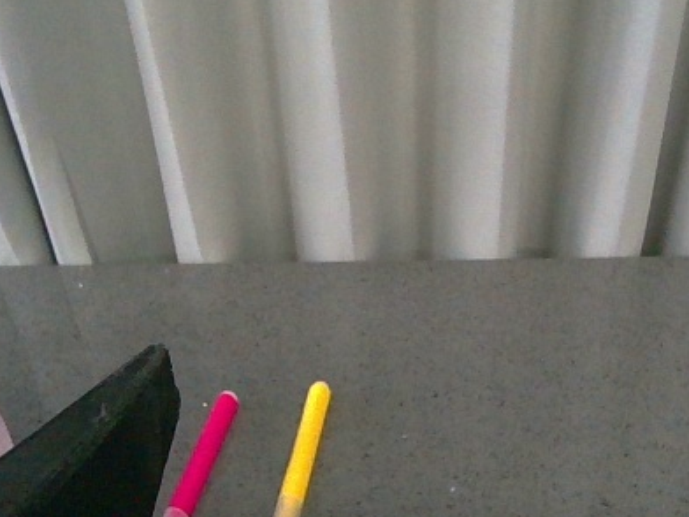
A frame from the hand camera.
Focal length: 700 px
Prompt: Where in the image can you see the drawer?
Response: Not in frame

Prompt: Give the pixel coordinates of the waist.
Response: No waist visible

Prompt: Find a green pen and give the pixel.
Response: Not in frame

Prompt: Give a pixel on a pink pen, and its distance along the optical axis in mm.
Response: (194, 473), 426mm

